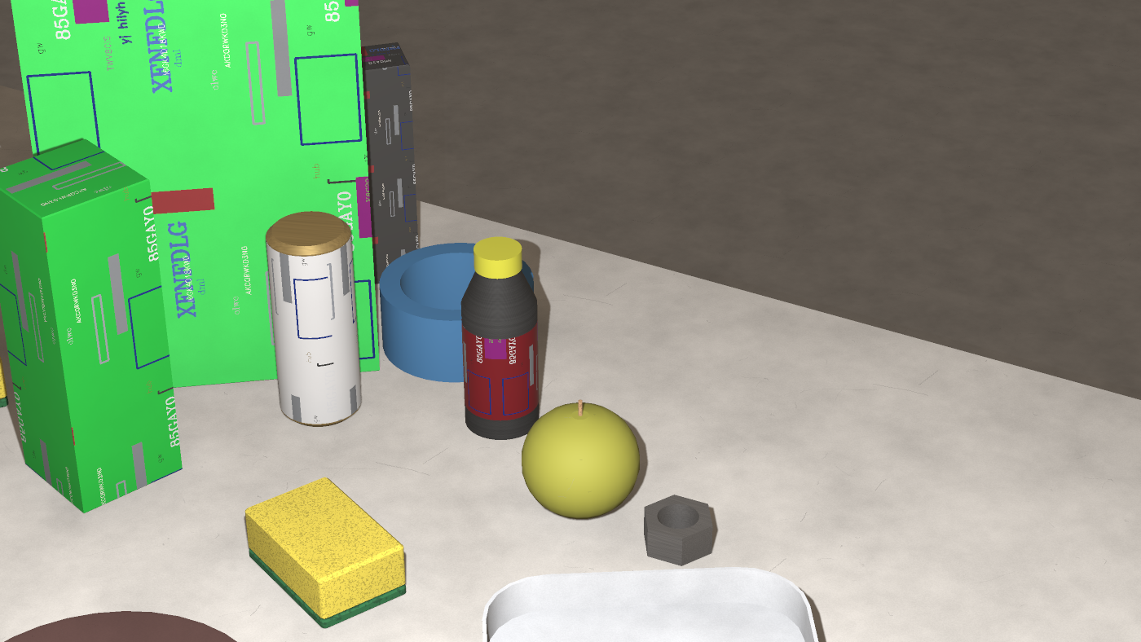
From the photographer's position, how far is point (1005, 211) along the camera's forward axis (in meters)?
3.33

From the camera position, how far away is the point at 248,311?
4.977 ft

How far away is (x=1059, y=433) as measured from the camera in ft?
4.88

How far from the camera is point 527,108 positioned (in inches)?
142.88

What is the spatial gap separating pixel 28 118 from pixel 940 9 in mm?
2727

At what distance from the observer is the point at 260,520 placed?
135.3cm

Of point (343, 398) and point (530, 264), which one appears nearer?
point (343, 398)

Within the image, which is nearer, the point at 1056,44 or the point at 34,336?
the point at 34,336

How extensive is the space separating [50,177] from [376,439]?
0.27 meters

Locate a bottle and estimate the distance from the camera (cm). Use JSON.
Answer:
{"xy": [500, 343], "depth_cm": 144.7}

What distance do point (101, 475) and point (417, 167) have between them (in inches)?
81.62

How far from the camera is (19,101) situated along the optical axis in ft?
6.27

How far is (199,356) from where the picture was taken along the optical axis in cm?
152.9

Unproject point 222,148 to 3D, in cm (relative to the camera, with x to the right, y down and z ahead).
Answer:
(-21.8, -10.8, 145.4)

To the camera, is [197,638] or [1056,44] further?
[1056,44]

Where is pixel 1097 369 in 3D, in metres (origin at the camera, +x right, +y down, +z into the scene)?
(0.675, 0.062, 2.974)

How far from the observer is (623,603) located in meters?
1.33

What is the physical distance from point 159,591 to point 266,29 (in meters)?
0.34

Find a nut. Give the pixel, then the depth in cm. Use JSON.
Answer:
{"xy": [677, 529], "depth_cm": 136.7}
